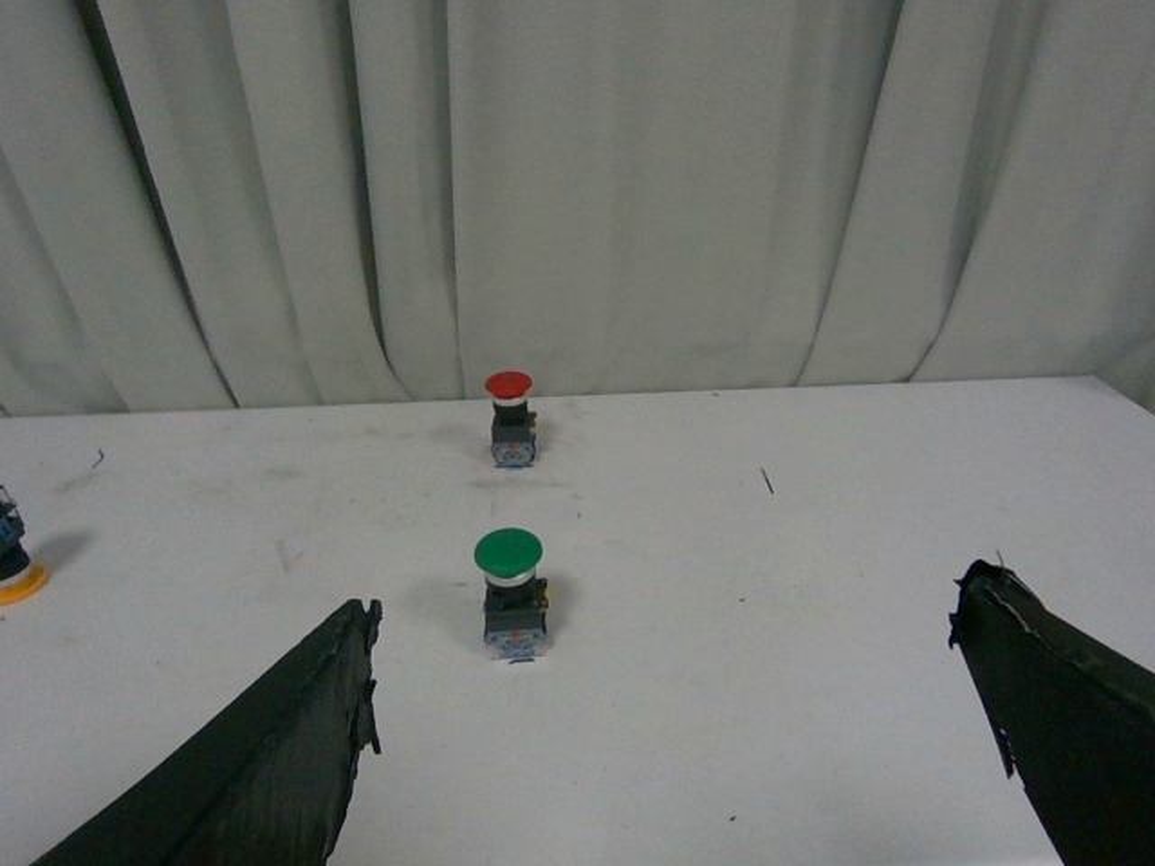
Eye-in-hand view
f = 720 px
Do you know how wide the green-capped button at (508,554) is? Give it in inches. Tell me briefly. 1.4 inches, roughly.
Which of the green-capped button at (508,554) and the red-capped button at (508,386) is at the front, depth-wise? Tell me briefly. That's the green-capped button.
